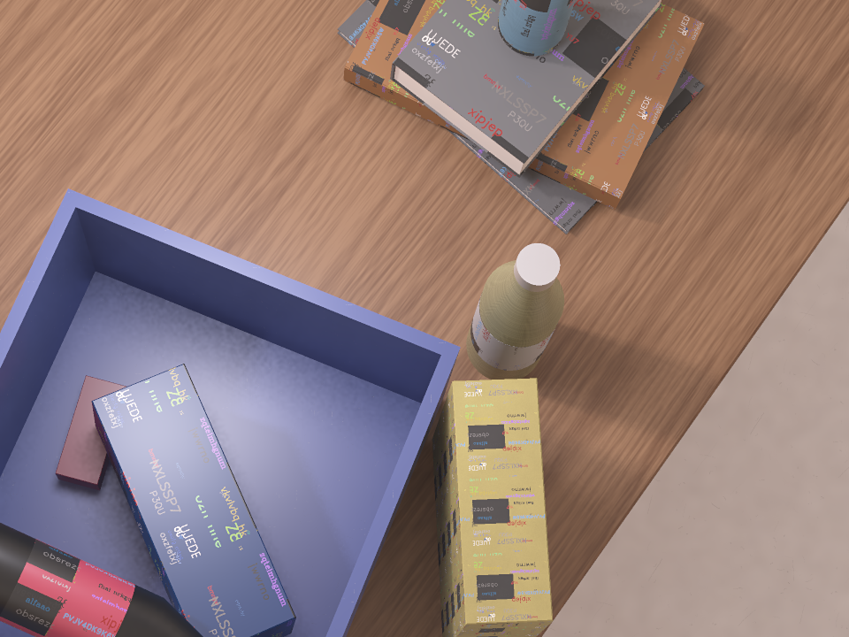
<question>I want to know how far the box at (191,509) is from the camera.
a) 1.53 meters
b) 0.19 meters
c) 0.38 meters
d) 0.76 meters</question>
<answer>a) 1.53 meters</answer>
<question>does the camera sit more than 2.6 meters from the block at (86,440)
a) No
b) Yes</question>
<answer>a) No</answer>
<question>What's the camera's distance to the bottle at (516,314)?
a) 0.95 meters
b) 0.37 meters
c) 0.59 meters
d) 1.52 meters</question>
<answer>d) 1.52 meters</answer>
<question>What's the 3D distance the block at (86,440) to the bottle at (516,314)?
a) 0.35 meters
b) 0.55 meters</question>
<answer>a) 0.35 meters</answer>
<question>distance camera the spot at (439,395)
a) 2.10 meters
b) 1.50 meters
c) 2.94 meters</question>
<answer>b) 1.50 meters</answer>
<question>Find the depth of the spot at (280,60).
a) 1.73 meters
b) 1.00 meters</question>
<answer>a) 1.73 meters</answer>
<question>Need the closer of the spot at (848,263) and the spot at (403,240) to the camera.
a) the spot at (403,240)
b) the spot at (848,263)</question>
<answer>a) the spot at (403,240)</answer>
